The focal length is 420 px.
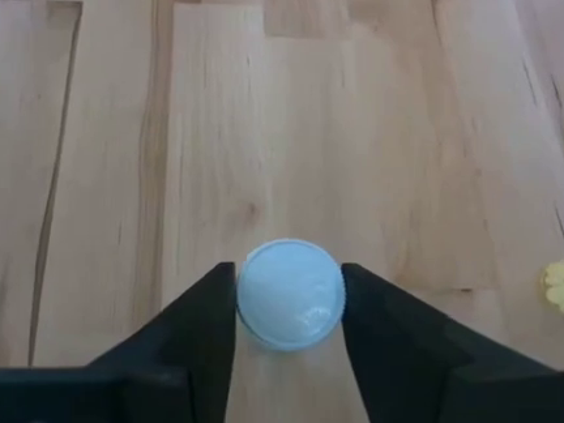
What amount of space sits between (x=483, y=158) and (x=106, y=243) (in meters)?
0.164

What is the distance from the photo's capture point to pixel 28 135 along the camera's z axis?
0.548ft

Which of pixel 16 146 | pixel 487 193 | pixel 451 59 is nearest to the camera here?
pixel 16 146

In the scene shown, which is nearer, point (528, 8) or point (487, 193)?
point (487, 193)

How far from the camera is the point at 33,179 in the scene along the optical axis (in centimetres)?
16.1

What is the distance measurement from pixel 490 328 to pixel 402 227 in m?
0.049

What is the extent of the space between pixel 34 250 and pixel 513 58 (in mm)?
235

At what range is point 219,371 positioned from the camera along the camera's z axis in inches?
3.16

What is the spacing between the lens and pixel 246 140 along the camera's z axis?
18.0 cm

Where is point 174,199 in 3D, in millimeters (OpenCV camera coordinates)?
(-43, -5, 166)

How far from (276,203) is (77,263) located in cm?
8.0

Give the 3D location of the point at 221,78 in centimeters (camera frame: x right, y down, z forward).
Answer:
(-2.8, -6.0, 18.9)

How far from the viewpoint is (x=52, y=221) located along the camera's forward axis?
0.156m

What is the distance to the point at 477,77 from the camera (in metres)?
0.209

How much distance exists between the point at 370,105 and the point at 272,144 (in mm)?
50

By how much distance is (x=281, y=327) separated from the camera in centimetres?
9.6

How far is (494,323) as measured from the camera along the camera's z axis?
0.167 metres

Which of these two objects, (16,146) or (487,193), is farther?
(487,193)

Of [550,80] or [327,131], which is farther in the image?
[550,80]

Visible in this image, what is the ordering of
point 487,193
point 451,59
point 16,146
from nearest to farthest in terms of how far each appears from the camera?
1. point 16,146
2. point 487,193
3. point 451,59

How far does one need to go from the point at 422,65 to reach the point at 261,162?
0.095m

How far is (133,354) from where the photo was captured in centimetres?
6.0

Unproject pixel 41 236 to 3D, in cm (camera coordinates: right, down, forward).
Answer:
(-9.2, 1.0, 15.4)
